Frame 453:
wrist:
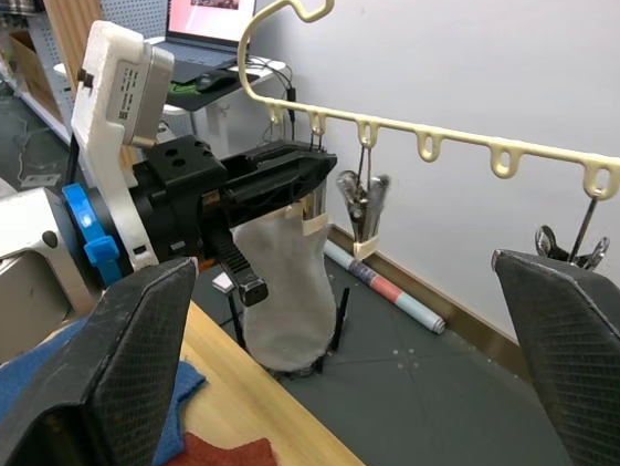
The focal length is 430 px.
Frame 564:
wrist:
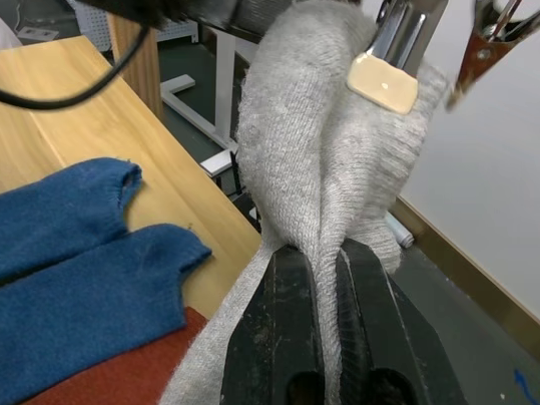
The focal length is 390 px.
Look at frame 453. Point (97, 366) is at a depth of 6.2 cm.
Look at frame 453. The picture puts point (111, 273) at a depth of 18.8 cm.
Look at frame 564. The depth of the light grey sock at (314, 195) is 9.6 cm.
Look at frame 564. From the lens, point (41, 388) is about 22.7 cm away.
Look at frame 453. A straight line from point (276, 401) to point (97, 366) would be 32.6 cm long.
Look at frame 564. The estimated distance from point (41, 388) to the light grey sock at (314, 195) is 22.3 cm.
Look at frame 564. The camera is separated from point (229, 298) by 10.7 cm.
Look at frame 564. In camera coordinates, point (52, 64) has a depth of 43.6 cm.
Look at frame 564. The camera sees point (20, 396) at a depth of 22.2 cm.
